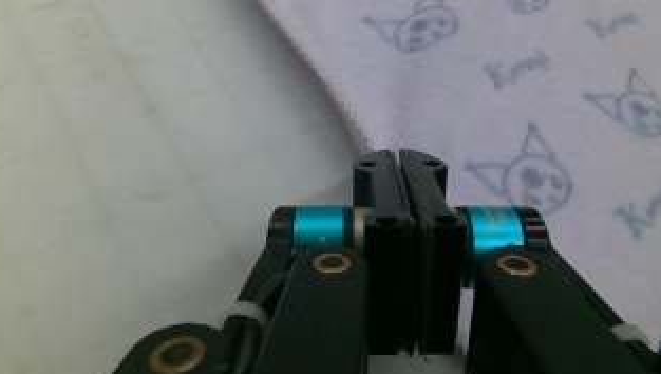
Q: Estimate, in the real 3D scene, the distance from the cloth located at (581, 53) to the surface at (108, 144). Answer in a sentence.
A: Measured in 3D, the distance from the cloth located at (581, 53) to the surface at (108, 144) is 6.3 in.
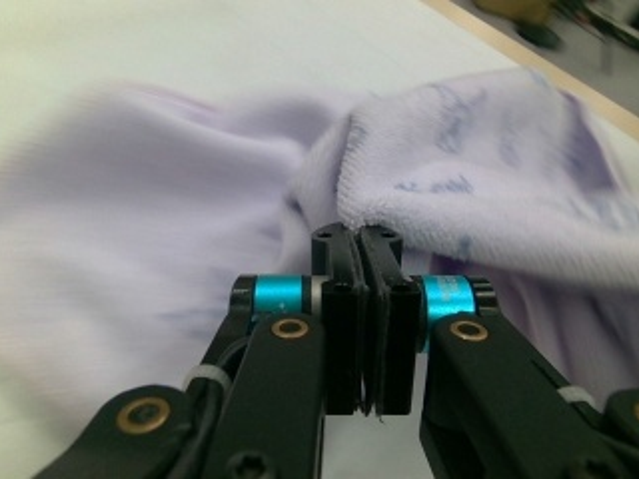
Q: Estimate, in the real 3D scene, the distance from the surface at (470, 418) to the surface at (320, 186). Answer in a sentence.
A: Measured in 3D, the distance from the surface at (470, 418) to the surface at (320, 186) is 4.5 in.
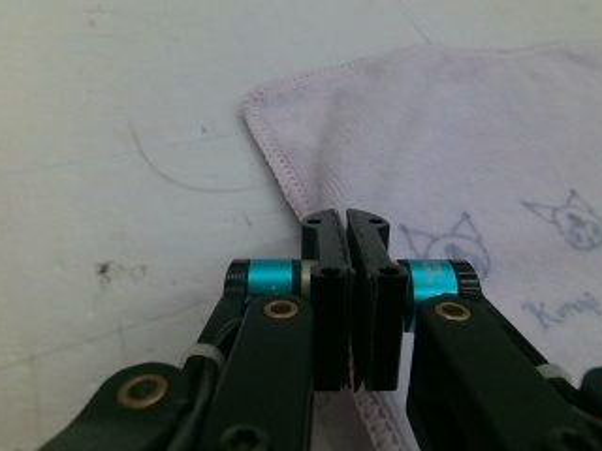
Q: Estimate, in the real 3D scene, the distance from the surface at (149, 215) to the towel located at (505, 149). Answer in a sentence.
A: Measured in 3D, the distance from the surface at (149, 215) to the towel located at (505, 149) is 5.6 in.
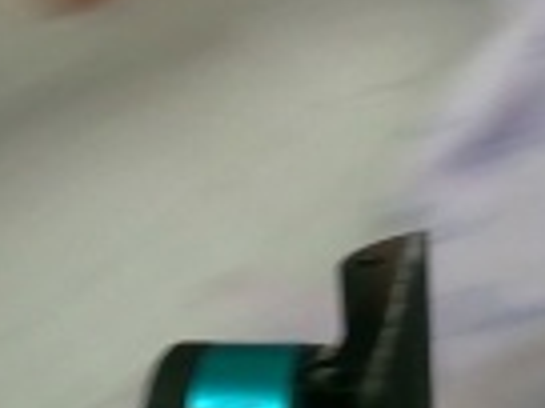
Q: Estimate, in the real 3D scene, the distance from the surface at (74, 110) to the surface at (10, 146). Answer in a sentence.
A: Measured in 3D, the distance from the surface at (74, 110) to the surface at (10, 146) is 1.1 in.
